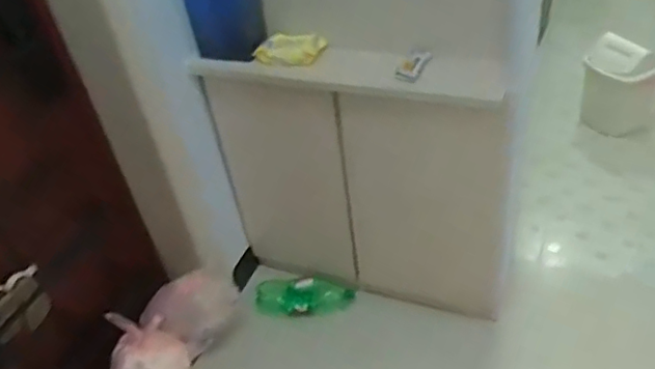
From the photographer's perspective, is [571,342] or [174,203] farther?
[571,342]

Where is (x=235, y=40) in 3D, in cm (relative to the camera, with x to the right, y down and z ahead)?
(-23.6, -36.7, 157.8)

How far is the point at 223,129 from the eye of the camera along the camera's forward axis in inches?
70.13

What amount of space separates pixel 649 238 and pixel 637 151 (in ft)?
1.173

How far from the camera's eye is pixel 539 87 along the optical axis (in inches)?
106.94

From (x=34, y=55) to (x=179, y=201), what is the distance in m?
0.540

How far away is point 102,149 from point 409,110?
83.9 centimetres

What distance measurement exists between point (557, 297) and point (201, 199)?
150.0 cm

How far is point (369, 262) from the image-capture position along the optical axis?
1917mm

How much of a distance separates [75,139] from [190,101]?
309mm

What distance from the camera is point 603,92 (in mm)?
2417

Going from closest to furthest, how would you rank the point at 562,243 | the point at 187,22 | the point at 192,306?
the point at 187,22 < the point at 192,306 < the point at 562,243

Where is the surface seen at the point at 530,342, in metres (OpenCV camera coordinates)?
(0.852, 0.663, 2.573)

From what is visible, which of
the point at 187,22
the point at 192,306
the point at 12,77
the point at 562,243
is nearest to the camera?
the point at 12,77

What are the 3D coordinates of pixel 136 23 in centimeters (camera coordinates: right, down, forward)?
(-45.0, -38.0, 145.7)

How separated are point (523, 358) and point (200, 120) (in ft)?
5.738

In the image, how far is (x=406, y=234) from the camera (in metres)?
1.839

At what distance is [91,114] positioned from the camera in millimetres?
1601

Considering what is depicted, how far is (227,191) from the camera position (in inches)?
73.06

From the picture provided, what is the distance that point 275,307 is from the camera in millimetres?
1970

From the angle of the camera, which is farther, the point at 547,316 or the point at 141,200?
the point at 547,316

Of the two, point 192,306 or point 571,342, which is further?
point 571,342

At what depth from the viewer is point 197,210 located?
1786mm
